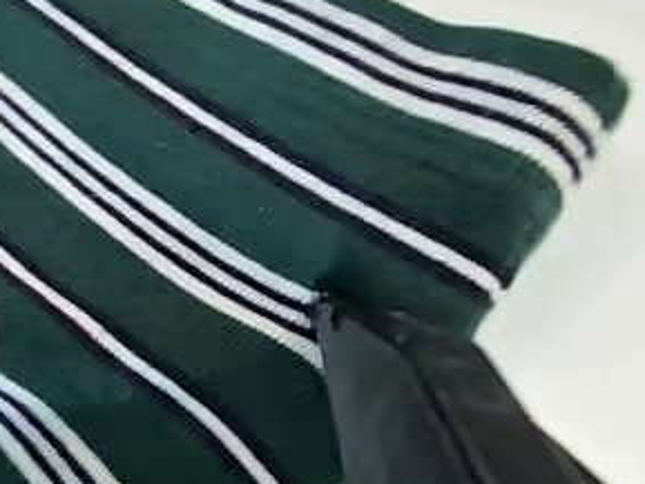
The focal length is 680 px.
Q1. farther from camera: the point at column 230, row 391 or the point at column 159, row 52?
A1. point at column 159, row 52

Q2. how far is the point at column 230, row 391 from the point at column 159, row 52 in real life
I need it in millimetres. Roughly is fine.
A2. 63

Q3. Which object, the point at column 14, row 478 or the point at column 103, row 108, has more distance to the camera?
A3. point at column 103, row 108

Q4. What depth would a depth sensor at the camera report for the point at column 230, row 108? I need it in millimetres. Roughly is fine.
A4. 115

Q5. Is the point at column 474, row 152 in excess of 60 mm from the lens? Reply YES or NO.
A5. YES

